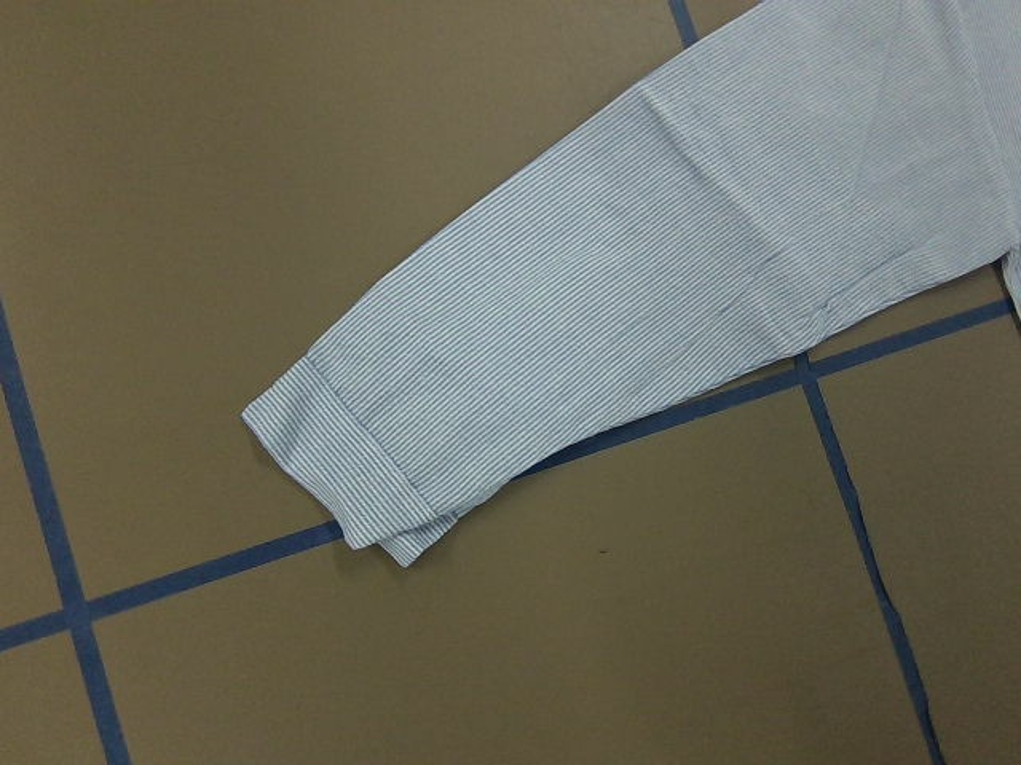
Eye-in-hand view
(1) In which direction, left or right, would the cuff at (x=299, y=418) travel across the frame if it were brought toward the middle?
Solution: right
(2) If you ran np.flipud on the photo, which side would the cloth at (x=809, y=168) appear on, left or right?
Solution: right
(3) If I poke the cuff on its left side, will it slide toward the centre of the photo?
Solution: yes
(4) Is the strip of image to the left of the cloth at (x=809, y=168) narrower than the strip to its right?
Solution: no
